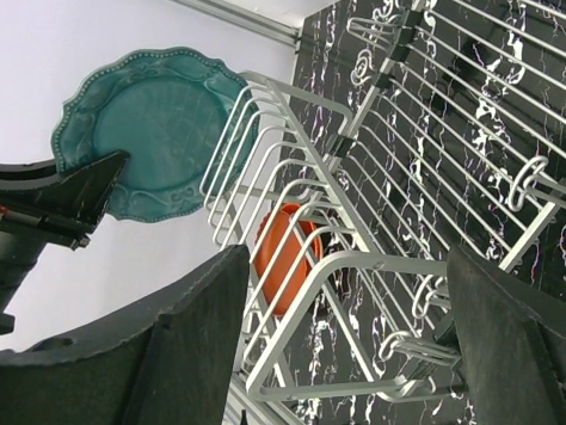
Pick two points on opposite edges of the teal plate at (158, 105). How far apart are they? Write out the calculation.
Real span ≈ 15.6 cm
Edge pixels: (72, 98), (210, 157)
Span in the image = √((210 - 72)² + (157 - 98)²) = 150 px
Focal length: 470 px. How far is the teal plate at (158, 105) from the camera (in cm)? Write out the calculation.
Depth = focal length · real span / span in the image = 470 · 15.6 / 150 = 48.9 cm
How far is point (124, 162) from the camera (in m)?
0.483
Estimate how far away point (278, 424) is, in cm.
74.8
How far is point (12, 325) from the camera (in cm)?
46.6
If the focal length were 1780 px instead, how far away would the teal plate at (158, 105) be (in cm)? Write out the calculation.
Depth = focal length · real span / span in the image = 1780 · 15.6 / 150 = 185.1 cm
